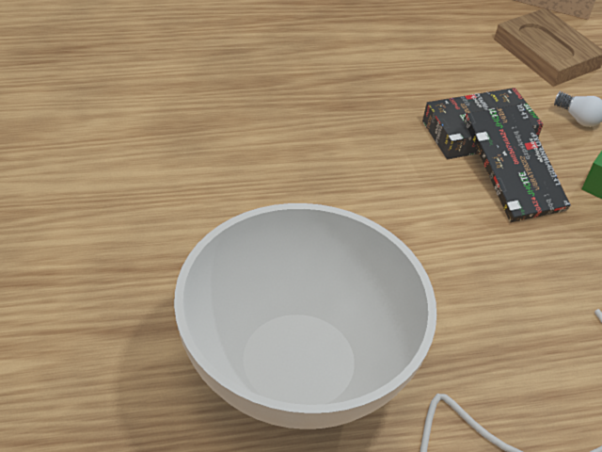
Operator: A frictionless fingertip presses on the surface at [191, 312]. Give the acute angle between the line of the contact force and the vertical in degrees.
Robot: 72
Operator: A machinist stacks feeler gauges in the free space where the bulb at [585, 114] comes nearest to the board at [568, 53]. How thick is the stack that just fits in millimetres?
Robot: 23
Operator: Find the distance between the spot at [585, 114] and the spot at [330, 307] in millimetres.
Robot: 261
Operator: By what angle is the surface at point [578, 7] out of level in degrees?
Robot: 90
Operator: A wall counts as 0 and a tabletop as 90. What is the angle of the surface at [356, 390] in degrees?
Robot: 45
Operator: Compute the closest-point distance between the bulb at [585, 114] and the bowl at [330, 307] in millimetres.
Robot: 235
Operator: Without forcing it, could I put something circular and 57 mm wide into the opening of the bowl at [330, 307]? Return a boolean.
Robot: true
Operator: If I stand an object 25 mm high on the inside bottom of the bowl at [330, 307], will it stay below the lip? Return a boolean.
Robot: true
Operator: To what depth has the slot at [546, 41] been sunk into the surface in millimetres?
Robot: 3
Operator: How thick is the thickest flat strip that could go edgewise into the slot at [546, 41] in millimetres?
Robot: 26
